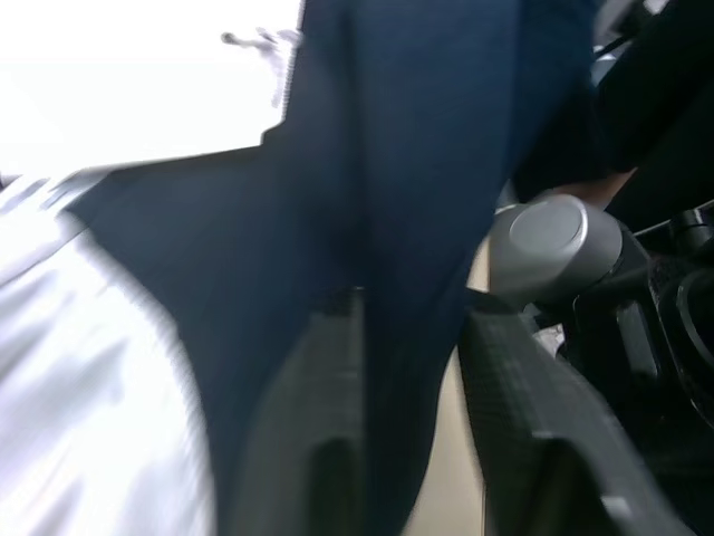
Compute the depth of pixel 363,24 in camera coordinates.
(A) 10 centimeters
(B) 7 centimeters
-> A
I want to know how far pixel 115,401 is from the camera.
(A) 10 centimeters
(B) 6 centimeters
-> A
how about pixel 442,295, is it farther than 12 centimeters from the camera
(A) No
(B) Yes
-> A
